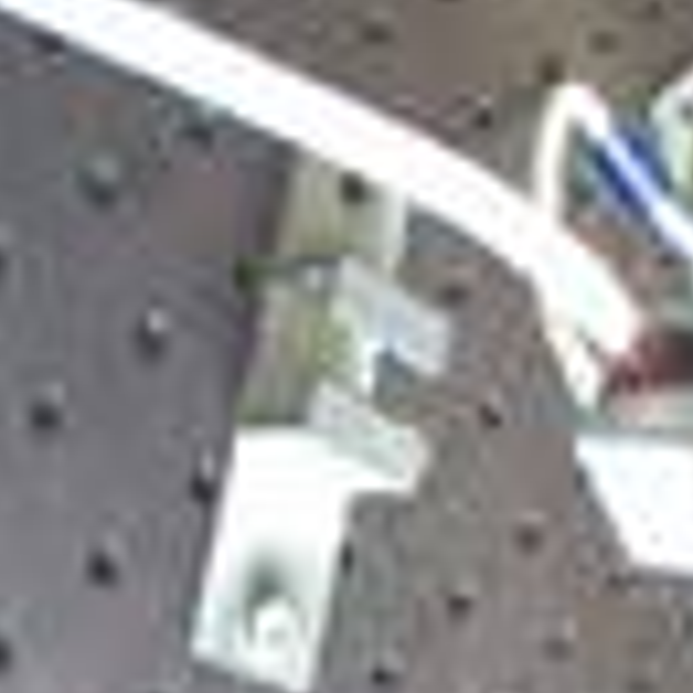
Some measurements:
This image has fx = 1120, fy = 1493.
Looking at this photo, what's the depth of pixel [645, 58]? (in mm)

308

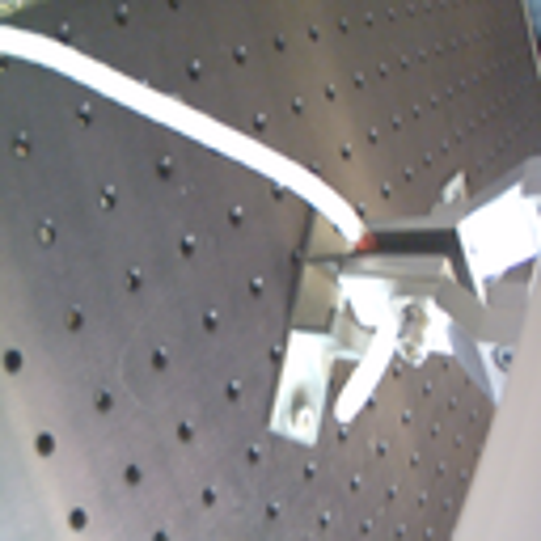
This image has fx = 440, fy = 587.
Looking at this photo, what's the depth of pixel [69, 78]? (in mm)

146

